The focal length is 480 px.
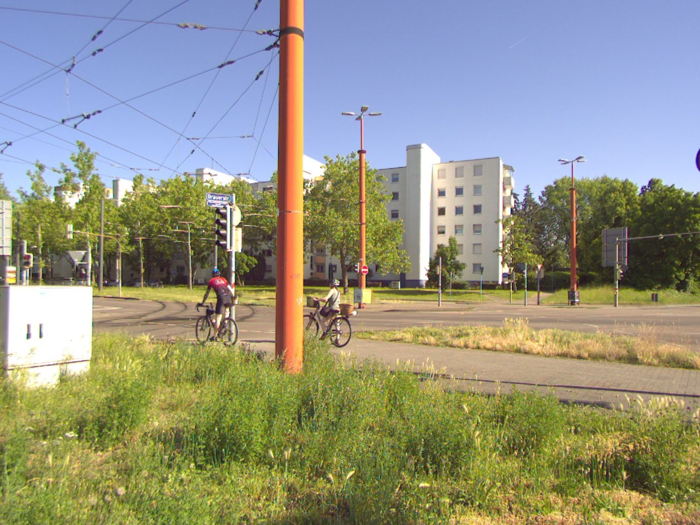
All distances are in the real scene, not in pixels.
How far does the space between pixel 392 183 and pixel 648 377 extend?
71080mm

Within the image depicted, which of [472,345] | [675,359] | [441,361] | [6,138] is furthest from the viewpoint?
[6,138]

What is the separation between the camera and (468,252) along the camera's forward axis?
72.6m

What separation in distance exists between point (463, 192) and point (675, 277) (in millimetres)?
28401

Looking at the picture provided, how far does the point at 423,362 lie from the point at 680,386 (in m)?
3.86

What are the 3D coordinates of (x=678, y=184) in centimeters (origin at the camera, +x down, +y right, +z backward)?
(-943, 4122, -6404)

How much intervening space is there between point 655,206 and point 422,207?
93.2 feet

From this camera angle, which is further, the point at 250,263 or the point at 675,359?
the point at 250,263

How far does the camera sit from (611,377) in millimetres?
8026

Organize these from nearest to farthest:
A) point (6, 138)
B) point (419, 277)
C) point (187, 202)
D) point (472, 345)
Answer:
point (472, 345), point (6, 138), point (187, 202), point (419, 277)

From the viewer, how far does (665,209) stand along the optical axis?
59.5m

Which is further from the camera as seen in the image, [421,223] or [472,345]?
[421,223]

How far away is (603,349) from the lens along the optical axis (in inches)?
420

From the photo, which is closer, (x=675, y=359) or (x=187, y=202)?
(x=675, y=359)

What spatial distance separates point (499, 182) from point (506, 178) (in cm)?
101

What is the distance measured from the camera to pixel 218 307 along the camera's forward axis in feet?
38.6

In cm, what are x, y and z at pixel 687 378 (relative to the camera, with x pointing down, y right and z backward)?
(179, 538, -808)

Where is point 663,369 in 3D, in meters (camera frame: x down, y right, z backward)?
(1.80, 5.46, -8.79)

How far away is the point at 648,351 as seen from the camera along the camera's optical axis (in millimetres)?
10164

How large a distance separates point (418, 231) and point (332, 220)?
22945 mm

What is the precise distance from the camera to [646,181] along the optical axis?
8117 cm

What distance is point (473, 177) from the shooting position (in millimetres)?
72721

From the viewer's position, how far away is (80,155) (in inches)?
1715
